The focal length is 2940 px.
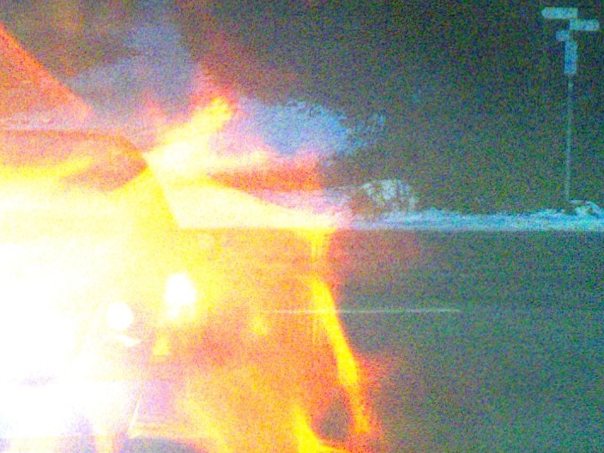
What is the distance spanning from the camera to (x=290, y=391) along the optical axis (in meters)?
9.33

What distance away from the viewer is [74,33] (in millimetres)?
9594

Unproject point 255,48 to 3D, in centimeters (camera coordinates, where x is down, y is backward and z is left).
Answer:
(-336, -5582, 89)

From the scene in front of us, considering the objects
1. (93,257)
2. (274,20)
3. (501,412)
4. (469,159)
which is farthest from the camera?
(274,20)

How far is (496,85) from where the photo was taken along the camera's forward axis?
55.3 metres

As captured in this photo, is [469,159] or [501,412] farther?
[469,159]

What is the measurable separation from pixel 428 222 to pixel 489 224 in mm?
840

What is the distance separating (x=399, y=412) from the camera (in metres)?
15.4

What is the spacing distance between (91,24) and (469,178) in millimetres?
31856

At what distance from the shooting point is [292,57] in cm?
5447

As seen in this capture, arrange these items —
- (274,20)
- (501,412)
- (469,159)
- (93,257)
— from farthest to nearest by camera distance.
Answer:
(274,20) → (469,159) → (501,412) → (93,257)

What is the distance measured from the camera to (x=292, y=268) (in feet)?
31.0

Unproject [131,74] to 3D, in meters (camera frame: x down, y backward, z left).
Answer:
(-0.48, -9.36, 0.54)

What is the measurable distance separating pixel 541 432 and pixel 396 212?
26.4 m

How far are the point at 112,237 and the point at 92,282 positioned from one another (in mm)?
243

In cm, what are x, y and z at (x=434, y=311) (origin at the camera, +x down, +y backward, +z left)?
(63, -2229, -99)

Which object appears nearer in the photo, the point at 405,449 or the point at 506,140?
the point at 405,449

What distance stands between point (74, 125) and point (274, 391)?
1.08 metres

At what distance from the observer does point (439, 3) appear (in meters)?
56.8

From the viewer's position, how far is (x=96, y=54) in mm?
9519

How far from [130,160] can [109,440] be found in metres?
0.98

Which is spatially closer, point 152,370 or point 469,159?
point 152,370

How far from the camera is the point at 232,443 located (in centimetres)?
959
